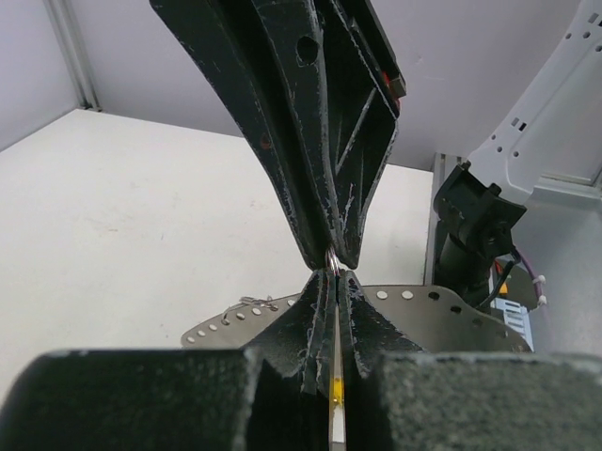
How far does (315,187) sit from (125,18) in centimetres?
77.4

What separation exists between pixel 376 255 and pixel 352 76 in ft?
1.253

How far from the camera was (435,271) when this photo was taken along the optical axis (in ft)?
1.599

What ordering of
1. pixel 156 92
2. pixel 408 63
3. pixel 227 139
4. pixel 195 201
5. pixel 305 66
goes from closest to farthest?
pixel 305 66 < pixel 195 201 < pixel 408 63 < pixel 227 139 < pixel 156 92

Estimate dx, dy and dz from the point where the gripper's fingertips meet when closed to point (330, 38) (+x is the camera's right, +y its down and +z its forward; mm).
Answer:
(-2, -94, 13)

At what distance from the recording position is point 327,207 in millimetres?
148

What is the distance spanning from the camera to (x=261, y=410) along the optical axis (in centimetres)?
3.8

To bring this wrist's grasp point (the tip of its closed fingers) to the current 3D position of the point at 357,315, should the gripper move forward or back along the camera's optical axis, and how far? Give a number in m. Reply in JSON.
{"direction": "back", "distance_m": 0.051}

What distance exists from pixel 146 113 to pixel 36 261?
449 millimetres

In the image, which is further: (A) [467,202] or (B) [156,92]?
(B) [156,92]

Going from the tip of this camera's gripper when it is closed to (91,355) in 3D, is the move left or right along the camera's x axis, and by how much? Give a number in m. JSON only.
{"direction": "left", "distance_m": 0.031}

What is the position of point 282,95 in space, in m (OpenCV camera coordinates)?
(-0.006, -0.047, 0.150)

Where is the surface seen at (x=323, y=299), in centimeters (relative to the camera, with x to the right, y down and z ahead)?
(0.6, 2.0, 11.1)

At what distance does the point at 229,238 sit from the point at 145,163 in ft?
0.762

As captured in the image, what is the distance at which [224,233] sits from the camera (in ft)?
1.816

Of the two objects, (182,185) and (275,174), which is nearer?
(275,174)

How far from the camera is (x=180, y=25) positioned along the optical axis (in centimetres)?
15.5

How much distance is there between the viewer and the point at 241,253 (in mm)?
525

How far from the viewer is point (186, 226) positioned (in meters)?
0.561

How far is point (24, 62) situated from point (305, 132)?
0.796m

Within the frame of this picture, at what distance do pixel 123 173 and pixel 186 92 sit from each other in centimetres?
24.2

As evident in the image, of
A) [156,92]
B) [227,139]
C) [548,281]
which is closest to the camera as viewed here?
[548,281]

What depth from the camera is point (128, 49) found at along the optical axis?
0.794 m

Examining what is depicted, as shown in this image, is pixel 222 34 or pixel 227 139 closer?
pixel 222 34

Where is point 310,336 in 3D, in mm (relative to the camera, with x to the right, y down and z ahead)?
(2, 23, 85)

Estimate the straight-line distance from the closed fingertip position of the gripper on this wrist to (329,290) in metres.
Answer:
0.029

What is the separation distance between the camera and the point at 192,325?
17.43 inches
